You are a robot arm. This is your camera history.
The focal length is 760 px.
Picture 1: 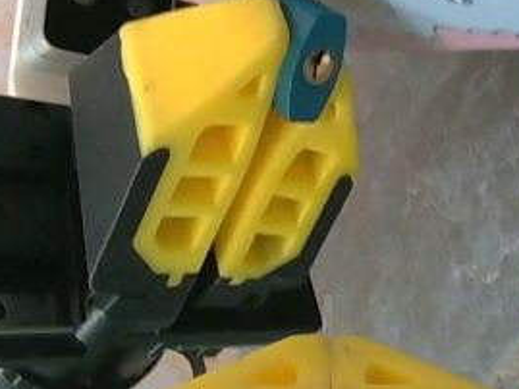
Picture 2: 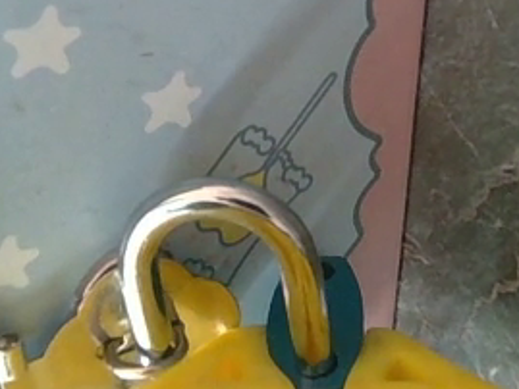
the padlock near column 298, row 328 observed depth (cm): 8.6
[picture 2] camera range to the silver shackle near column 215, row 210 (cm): 7.8
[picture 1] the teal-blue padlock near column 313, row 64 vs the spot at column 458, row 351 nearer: teal-blue padlock near column 313, row 64
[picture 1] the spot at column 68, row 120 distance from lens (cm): 21.1
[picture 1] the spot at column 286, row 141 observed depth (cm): 16.6
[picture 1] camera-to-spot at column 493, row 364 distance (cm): 26.5
